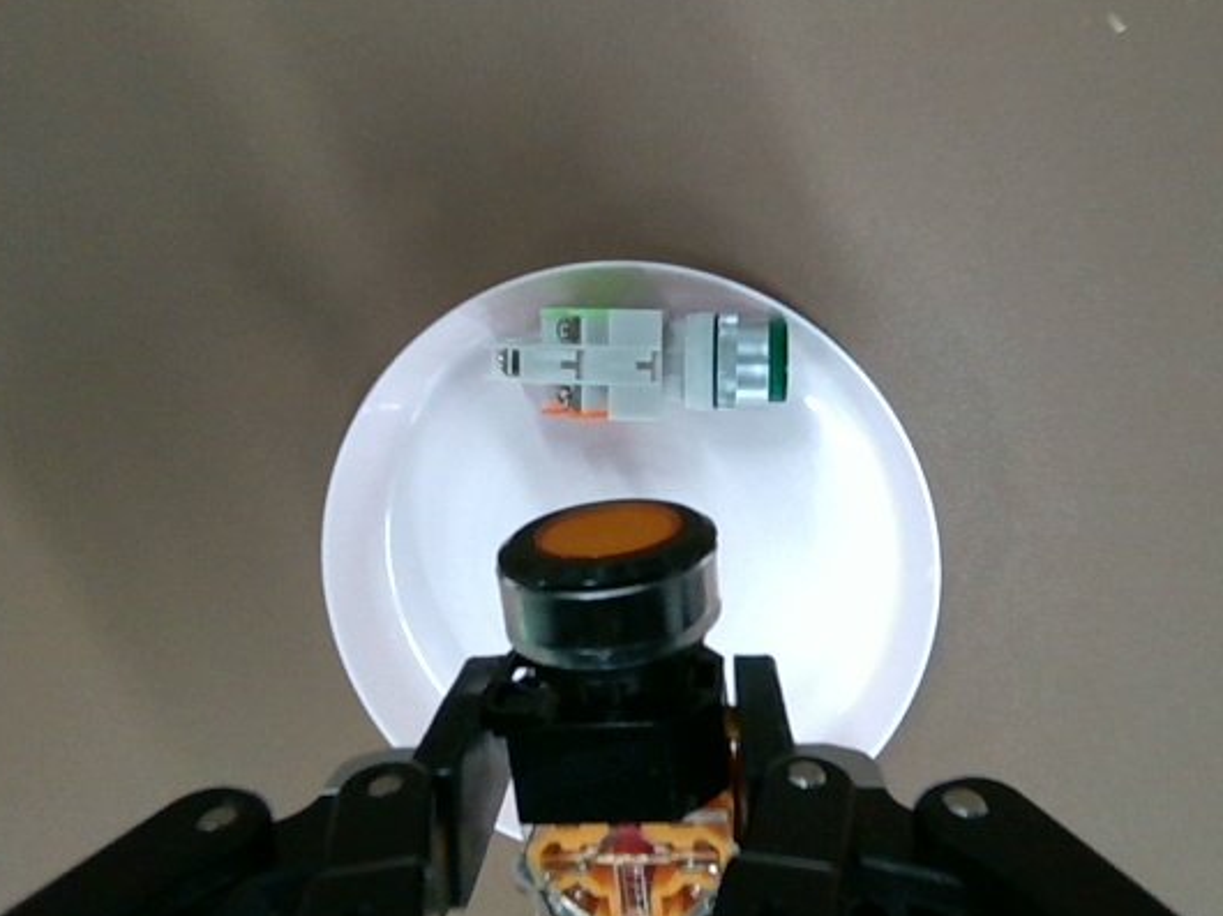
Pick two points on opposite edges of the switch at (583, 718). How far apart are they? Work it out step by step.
Physical size ~ 3.4 cm
Endpoints: (499, 725), (722, 708)
Apparent size = sqrt((722 - 499)**2 + (725 - 708)**2) = 224 px
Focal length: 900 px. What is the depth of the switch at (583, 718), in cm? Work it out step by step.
Distance = focal length * physical size / apparent size = 900 * 3.4 / 224 = 13.7 cm
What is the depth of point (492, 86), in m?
0.267
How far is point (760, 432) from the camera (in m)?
0.270
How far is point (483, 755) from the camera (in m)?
0.137
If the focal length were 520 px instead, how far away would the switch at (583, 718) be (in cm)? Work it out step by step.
Distance = focal length * physical size / apparent size = 520 * 3.4 / 224 = 7.9 cm
